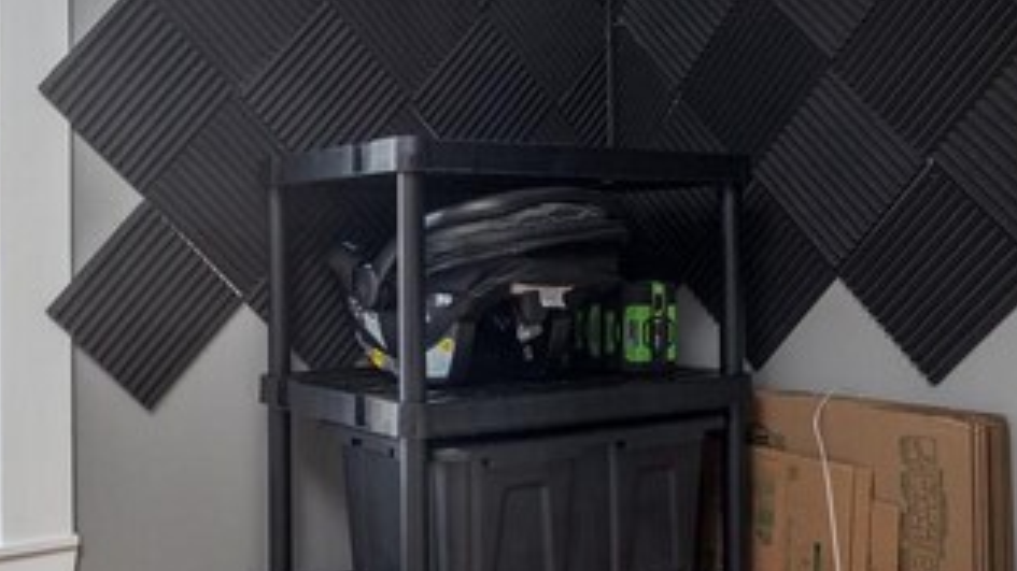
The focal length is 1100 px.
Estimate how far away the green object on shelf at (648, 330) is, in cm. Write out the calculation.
Opposite edges: (649, 280), (648, 367)
Actual size ≈ 17.3 cm
Size in pixels = √((649 − 648)² + (367 − 280)²) = 87 px
Distance from the camera = focal length × actual size / size in pixels = 1100 × 17.3 / 87 = 218.7 cm
